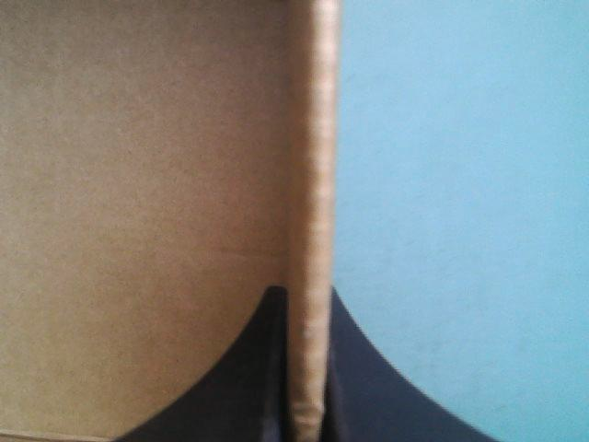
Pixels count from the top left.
**At what distance from the camera does the surface at (200,313) appear in millimeters? Use a full sentence.**
The surface at (200,313) sits 173 millimeters from the camera.

**Find the real distance, not the image one, between the surface at (585,151) and the surface at (51,123). [millimeters] Use a full sentence.**
Taking depth into account, the surface at (585,151) and the surface at (51,123) are 352 millimeters apart.

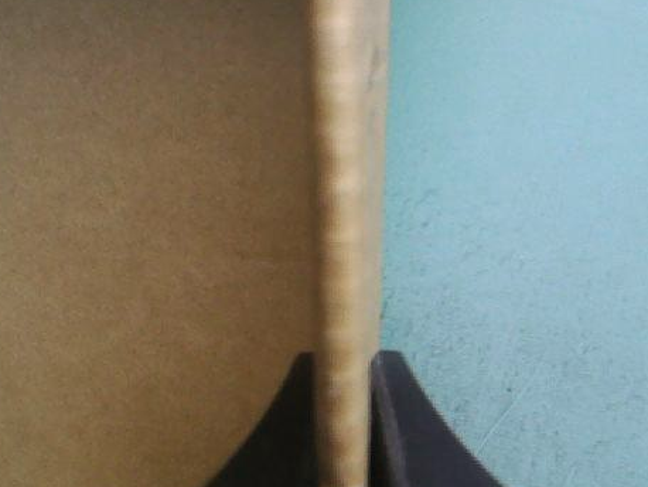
**At what distance from the camera does the surface at (48,268) appear in millimeters? Use a full sentence.**
The surface at (48,268) sits 173 millimeters from the camera.

**Find the real distance, not the image one, between the surface at (425,79) and the surface at (218,194). [millimeters] Use a full sentence.**
Taking depth into account, the surface at (425,79) and the surface at (218,194) are 318 millimeters apart.

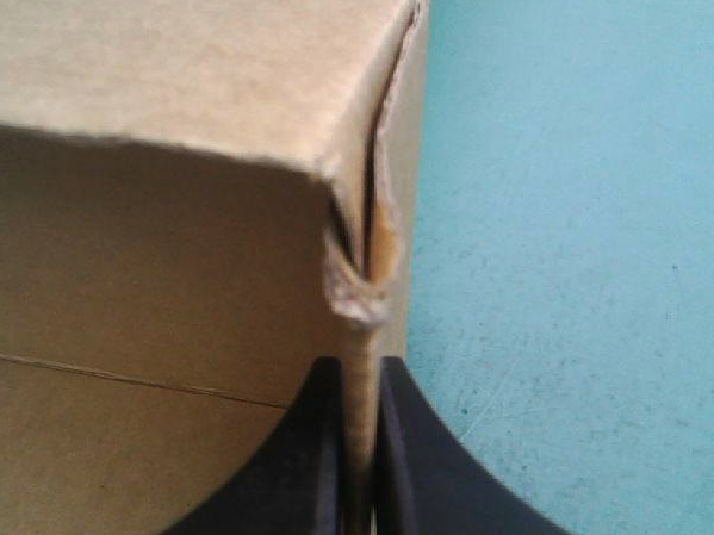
**At what distance from the camera does the surface at (403,445) appear in millimeters? Use a full sentence.**
The surface at (403,445) sits 86 millimeters from the camera.

**Find the real distance, not the image one, between the surface at (557,521) and the surface at (678,79). [millimeters] Use a full sentence.**
Taking depth into account, the surface at (557,521) and the surface at (678,79) are 236 millimeters apart.

